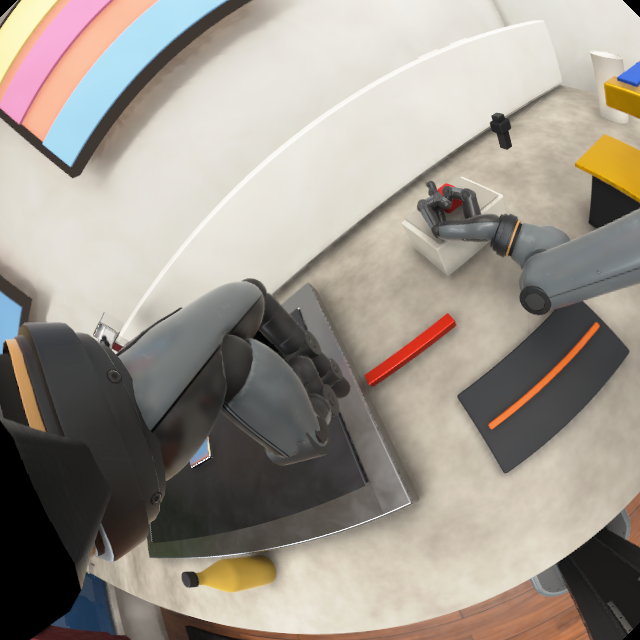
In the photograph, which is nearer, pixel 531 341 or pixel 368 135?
pixel 531 341

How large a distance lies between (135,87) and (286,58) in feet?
1.682

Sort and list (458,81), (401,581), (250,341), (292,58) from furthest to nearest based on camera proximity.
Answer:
1. (292,58)
2. (458,81)
3. (401,581)
4. (250,341)

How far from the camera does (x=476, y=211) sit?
0.336 meters

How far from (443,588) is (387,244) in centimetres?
67.6

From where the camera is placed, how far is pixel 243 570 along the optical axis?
299 mm

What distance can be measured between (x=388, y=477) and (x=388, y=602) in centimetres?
22.4

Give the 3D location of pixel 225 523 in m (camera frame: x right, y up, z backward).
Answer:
(-0.199, -0.429, -0.420)

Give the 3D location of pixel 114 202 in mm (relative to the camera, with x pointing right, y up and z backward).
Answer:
(-791, 453, -735)

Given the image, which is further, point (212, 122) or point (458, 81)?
point (212, 122)

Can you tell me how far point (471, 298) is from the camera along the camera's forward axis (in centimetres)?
40.8

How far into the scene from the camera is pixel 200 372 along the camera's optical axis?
66 mm

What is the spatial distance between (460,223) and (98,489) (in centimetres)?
41.6

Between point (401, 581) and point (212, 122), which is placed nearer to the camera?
point (401, 581)

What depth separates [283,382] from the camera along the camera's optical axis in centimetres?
9.0

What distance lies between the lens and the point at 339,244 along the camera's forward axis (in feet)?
2.323

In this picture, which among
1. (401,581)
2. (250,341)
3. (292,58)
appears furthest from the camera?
(292,58)

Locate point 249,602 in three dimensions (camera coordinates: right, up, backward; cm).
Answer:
(-15.0, -60.0, -31.7)

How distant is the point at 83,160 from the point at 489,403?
46.46 inches

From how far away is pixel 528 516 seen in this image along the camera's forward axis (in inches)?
7.78

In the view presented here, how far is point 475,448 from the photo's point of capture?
0.969 ft

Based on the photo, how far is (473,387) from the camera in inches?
13.01

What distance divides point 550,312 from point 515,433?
19.6cm
